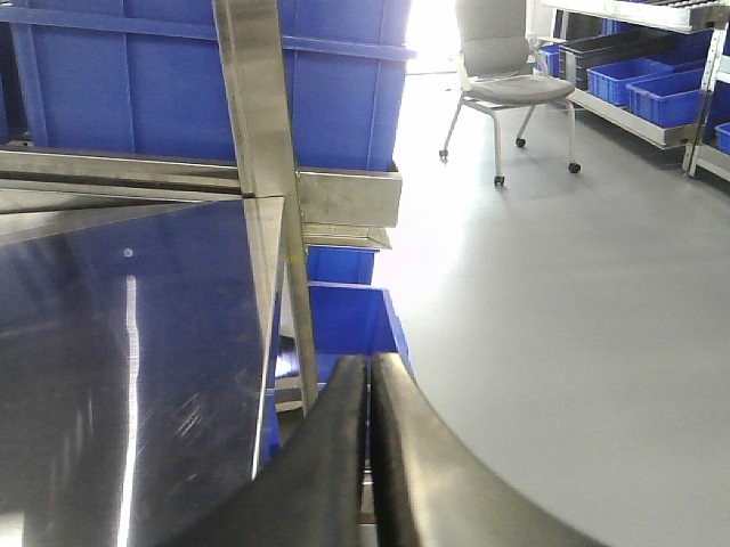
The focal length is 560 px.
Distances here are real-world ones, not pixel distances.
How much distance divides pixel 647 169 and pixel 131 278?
297.0 centimetres

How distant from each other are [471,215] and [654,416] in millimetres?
1279

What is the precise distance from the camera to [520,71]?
3267 mm

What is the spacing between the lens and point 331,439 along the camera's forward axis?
0.271 ft

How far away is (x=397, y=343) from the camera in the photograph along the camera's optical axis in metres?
1.08

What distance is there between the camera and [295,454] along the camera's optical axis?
79 mm

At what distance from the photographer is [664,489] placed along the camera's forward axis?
119.6 cm

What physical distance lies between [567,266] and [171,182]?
1.71 m

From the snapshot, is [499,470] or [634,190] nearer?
[499,470]

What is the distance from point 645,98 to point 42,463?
3.19 metres

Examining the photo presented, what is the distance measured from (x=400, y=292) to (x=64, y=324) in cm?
157.7

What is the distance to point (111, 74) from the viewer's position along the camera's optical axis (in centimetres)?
66.4

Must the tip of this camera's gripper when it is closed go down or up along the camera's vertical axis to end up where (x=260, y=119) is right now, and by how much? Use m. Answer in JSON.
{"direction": "up", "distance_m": 0.179}

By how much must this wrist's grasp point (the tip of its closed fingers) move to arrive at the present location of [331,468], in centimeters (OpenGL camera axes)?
(-0.5, 0.2, 4.6)

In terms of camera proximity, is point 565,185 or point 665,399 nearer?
point 665,399

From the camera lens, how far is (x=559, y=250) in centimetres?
218.7

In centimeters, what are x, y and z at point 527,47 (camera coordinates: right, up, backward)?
(87.2, 114.2, -307.9)

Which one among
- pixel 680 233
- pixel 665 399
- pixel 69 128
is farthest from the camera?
pixel 680 233

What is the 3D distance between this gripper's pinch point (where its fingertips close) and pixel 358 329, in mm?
1174

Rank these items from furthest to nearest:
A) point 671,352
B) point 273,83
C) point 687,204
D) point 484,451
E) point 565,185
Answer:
1. point 565,185
2. point 687,204
3. point 671,352
4. point 484,451
5. point 273,83

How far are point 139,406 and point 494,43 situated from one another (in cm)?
307.0

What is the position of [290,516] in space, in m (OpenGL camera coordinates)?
(-0.008, -0.029, -0.063)

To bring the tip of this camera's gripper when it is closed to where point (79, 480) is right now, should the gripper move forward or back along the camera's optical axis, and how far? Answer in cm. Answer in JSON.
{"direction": "forward", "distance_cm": 16.9}

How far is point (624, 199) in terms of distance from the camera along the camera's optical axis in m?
2.59

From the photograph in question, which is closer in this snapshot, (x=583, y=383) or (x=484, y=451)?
(x=484, y=451)

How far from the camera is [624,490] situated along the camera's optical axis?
119.8 cm

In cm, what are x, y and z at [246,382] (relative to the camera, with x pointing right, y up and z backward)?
(-7.5, -7.9, -35.4)
